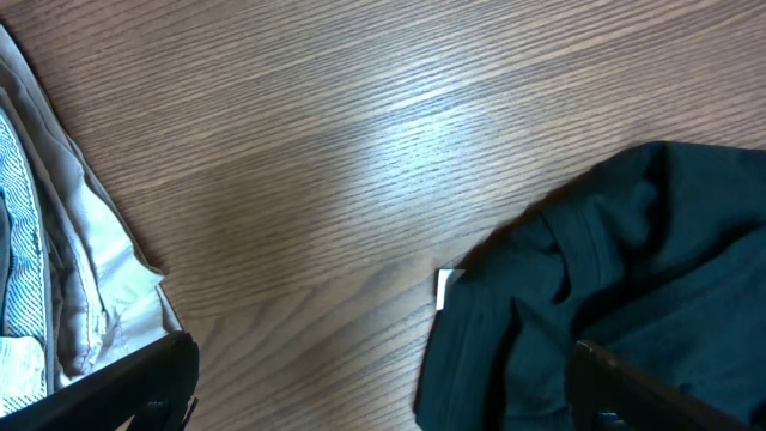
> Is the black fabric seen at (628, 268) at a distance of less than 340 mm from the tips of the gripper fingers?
yep
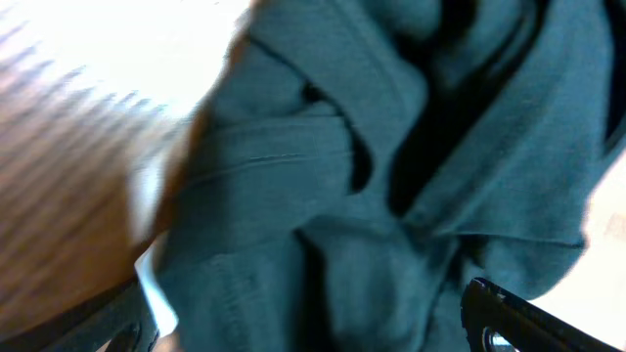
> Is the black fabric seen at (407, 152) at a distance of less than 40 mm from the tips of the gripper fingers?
nope
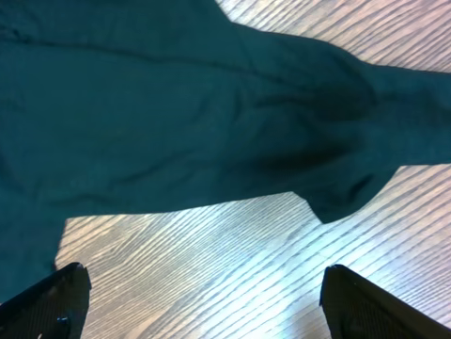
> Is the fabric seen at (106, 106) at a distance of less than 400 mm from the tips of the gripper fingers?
yep
